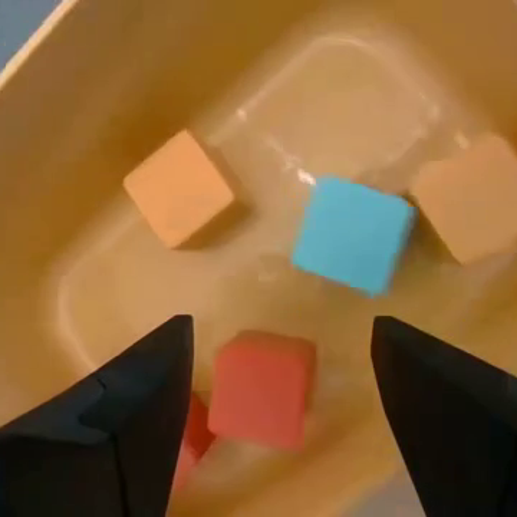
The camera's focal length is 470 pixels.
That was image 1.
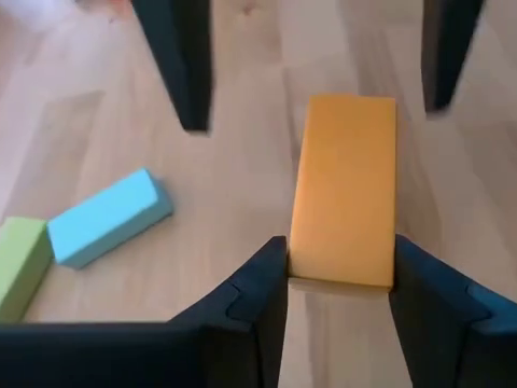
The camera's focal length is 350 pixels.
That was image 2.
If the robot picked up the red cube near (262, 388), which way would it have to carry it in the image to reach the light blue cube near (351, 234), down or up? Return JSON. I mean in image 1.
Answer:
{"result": "up"}
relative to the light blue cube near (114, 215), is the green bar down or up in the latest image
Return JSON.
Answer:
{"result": "down"}
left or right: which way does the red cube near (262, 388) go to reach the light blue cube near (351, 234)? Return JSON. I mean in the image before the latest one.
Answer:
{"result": "right"}
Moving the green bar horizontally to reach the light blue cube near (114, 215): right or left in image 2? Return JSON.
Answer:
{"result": "right"}
